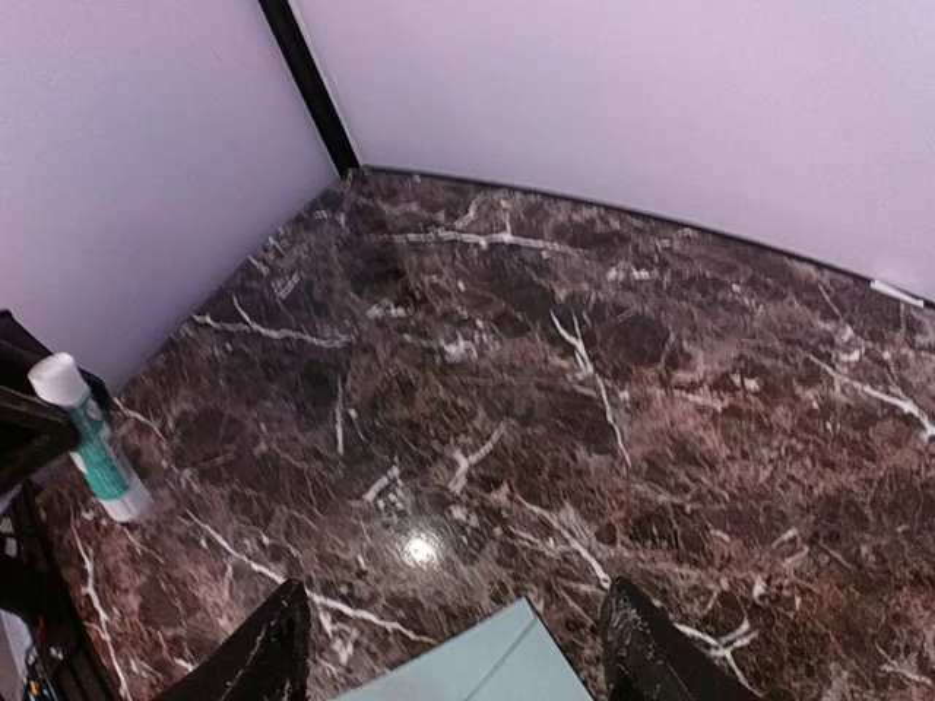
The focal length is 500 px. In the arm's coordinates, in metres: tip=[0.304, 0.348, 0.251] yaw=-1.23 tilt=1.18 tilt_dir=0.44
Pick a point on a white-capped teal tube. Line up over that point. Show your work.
White-capped teal tube: pixel (60, 386)
Where the gripper would land: (546, 676)
Error right in the picture ≈ -0.160 m
Error up in the picture ≈ 0.072 m
Picture right, in the arm's axes = (cos(yaw), sin(yaw)) = (cos(-1.23), sin(-1.23)) = (0.334, -0.942)
Picture up, in the arm's axes = (-sin(yaw), cos(yaw)) = (0.942, 0.334)
Move = error right × picture right + error up × picture up = -0.160 × (0.334, -0.942) + 0.072 × (0.942, 0.334) = (0.014, 0.175) m
Goal = tip + move = (0.304, 0.348) + (0.014, 0.175) = (0.318, 0.523) m
Length of the move = √(0.014² + 0.175²) = 0.176 m
Lined up already (within 0.02 m)? 0.176 ≥ 0.02, so no
